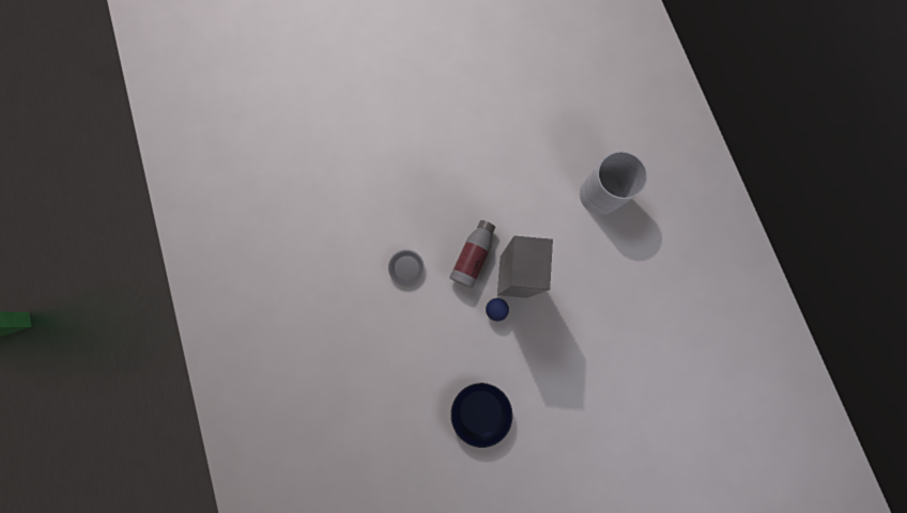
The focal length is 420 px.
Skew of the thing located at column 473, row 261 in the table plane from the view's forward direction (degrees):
26
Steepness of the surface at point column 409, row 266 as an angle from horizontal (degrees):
0
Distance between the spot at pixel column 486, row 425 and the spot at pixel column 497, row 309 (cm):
19.4
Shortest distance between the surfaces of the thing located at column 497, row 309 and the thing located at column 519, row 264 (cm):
0.6
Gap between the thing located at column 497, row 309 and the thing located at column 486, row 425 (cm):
10.1
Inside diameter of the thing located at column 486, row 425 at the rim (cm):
9.4
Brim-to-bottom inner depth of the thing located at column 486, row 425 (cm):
2.1
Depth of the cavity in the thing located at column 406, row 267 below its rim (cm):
1.0
